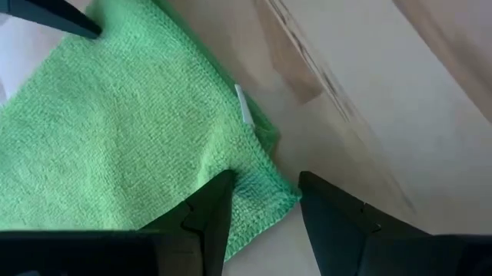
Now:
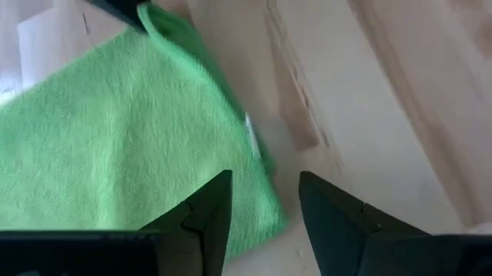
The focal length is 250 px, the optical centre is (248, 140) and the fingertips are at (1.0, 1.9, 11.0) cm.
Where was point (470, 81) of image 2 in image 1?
out of view
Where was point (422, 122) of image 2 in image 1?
[444, 43]
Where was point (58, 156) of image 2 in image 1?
[52, 167]
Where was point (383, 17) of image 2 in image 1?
out of view
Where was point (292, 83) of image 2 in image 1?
[280, 27]
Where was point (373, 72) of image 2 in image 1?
out of view
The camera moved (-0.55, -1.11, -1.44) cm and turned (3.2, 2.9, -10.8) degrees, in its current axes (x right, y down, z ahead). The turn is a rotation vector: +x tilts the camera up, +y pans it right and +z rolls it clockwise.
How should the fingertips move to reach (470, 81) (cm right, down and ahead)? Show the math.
Match in image 1: out of view, so can't triangulate
Estimated depth ≈ 11.3 cm
Right of the camera ≈ 10.2 cm
Down from the camera ≈ -2.7 cm
From the fingertips = (right, down, depth) - fingertips = (10.2, -2.7, 11.3) - (1.0, 1.9, 11.0) = (9.2, -4.6, 0.3) cm
Between the fingers? no
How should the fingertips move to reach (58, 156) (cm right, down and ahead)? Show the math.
Match in image 1: (52, 167)
Lens distortion: small
Corrected for the turn = (52, 167) rotated by (-3.2, -2.9, 10.8) degrees = (27, 142)
Shift in x = 27 - 58 = -31 px
Pixels from centre = 27 - 248 = -221 px
Depth = (focal length × move right - pixels from centre × move ahead) / shift = (250 × (-0.55) - (-221) × (-1.44)) / (-31) = (-137.5 - 318.24) / (-31) = -455.74 / (-31) = 14.7 cm
Right of the camera = (x - centre x) × depth / focal length = (58 - 248) × 14.7 / 250 = -11.2 cm
Down from the camera = (y - centre y) × depth / focal length = (156 - 140) × 14.7 / 250 = 0.9 cm
From the fingertips = (right, down, depth) - fingertips = (-11.2, 0.9, 14.7) - (1.0, 1.9, 11.0) = (-12.2, -1.0, 3.7) cm
Between the fingers? no
